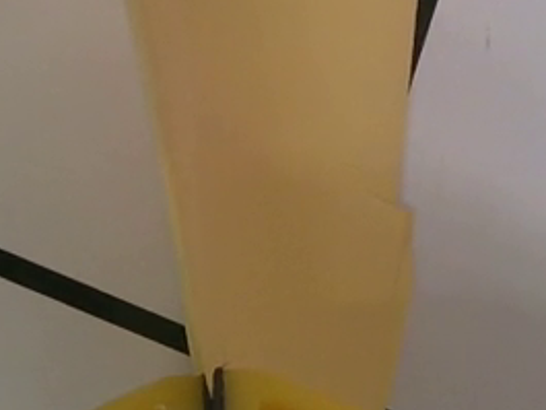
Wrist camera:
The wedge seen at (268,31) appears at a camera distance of 0.139 meters.
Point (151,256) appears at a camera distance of 0.130 meters.
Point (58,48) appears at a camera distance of 0.133 meters.
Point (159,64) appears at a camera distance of 0.135 meters.
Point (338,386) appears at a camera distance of 0.132 meters.
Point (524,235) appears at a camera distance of 0.146 meters.
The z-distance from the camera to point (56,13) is 0.135 meters.
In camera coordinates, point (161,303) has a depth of 0.129 meters.
